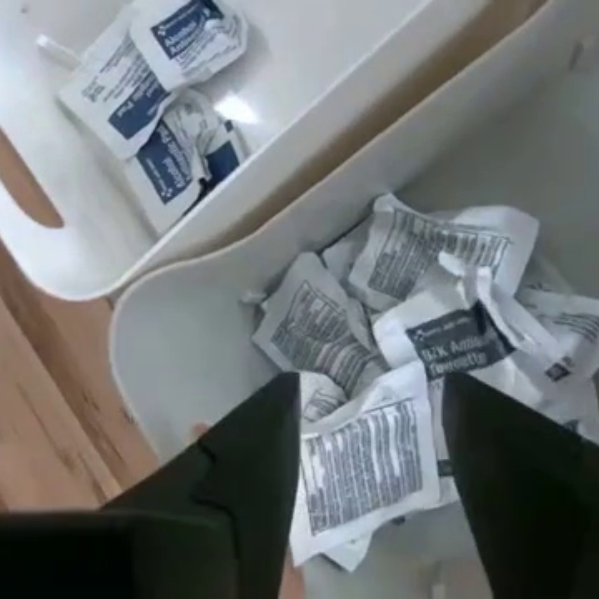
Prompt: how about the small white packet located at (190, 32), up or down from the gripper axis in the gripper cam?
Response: Up

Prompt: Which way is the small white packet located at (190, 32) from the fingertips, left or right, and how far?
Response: Left: 0.07 metres

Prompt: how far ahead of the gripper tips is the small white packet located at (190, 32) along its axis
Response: 0.15 metres

